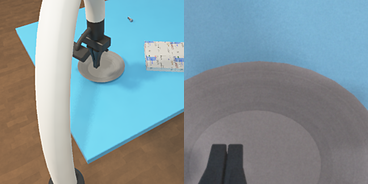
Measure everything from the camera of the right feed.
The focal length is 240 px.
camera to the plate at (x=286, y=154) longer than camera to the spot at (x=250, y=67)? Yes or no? yes
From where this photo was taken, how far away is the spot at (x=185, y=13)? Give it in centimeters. approx. 13.9 centimeters
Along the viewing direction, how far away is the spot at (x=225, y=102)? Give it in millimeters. approx. 152 millimeters
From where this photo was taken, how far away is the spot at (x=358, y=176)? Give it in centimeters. approx. 17.7 centimeters
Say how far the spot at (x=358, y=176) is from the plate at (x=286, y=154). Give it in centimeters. approx. 5.1 centimeters
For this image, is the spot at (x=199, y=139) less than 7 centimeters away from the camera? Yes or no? no
